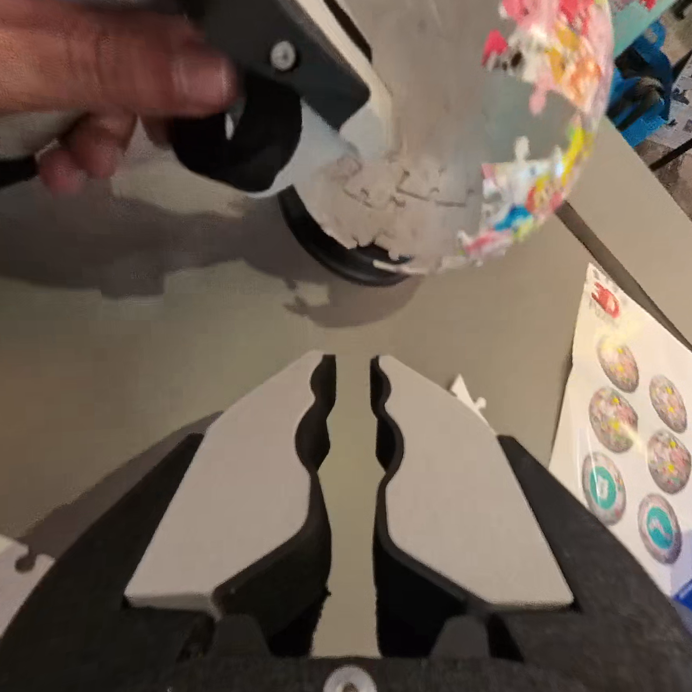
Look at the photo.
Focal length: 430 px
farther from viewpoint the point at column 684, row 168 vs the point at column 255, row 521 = point at column 684, row 168
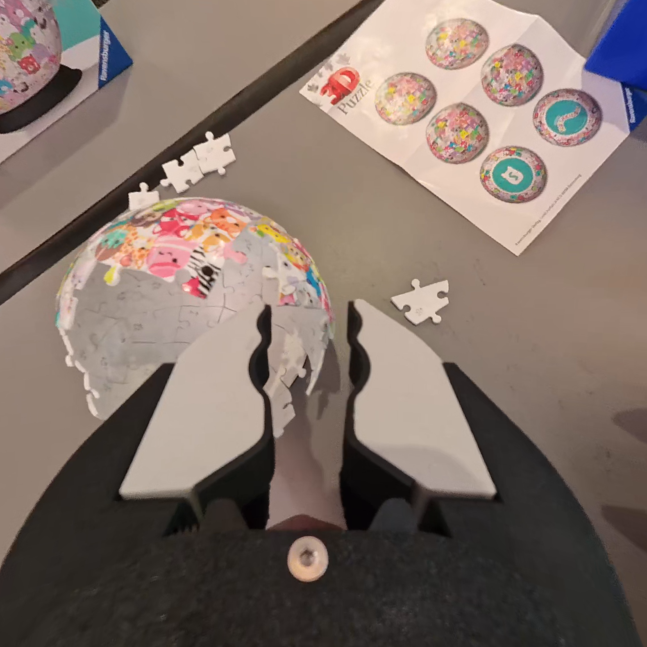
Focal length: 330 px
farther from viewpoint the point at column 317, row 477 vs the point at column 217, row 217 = point at column 317, row 477
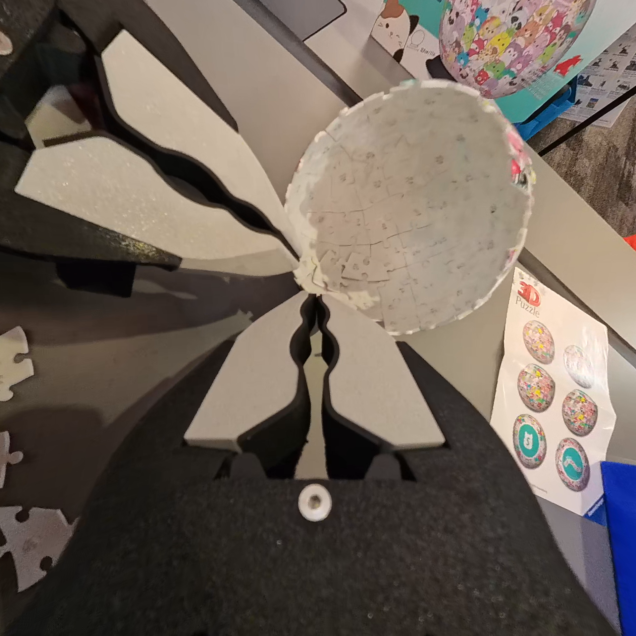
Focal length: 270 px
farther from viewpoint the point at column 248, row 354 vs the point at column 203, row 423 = point at column 248, row 354
